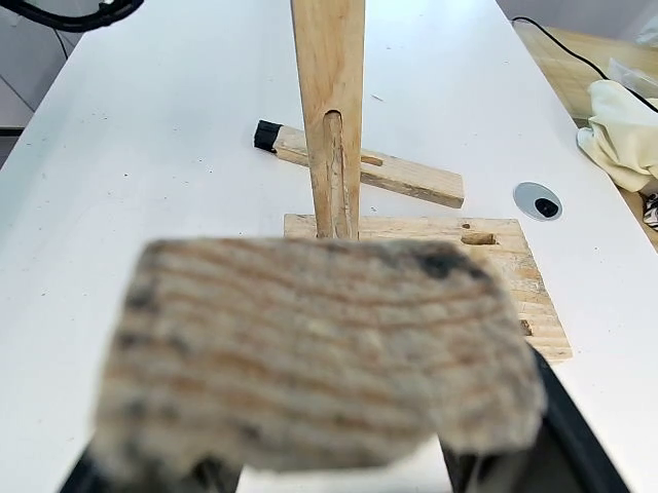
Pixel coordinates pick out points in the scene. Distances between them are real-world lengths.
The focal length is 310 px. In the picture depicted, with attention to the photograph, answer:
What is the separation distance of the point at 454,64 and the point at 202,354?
0.54 metres

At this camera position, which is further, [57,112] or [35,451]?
[57,112]

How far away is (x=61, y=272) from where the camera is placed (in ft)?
0.85

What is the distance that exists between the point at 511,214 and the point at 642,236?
0.14 metres

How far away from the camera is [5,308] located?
0.24m

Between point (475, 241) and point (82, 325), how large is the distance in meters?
0.32

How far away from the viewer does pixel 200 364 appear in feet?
0.20

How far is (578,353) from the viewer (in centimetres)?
26.0

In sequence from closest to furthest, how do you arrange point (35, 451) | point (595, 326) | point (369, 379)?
1. point (369, 379)
2. point (35, 451)
3. point (595, 326)

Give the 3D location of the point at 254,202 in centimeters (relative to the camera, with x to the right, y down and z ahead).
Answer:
(-7.9, -5.4, 30.8)

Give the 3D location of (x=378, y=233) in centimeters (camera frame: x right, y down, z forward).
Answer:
(3.9, -2.1, 27.2)

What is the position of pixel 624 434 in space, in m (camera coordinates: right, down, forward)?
(0.219, 0.134, 0.231)

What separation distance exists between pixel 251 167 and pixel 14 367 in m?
0.25

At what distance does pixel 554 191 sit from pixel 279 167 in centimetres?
30.5

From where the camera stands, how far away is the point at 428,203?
0.33 meters

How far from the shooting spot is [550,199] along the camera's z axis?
342 millimetres

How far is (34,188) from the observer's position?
29.4 cm

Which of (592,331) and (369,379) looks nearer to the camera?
(369,379)

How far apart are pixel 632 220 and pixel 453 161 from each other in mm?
202

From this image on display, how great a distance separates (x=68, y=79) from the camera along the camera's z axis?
0.37m

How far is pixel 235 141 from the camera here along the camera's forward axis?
1.136ft

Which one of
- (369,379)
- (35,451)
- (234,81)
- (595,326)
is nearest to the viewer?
(369,379)

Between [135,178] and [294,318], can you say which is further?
[135,178]
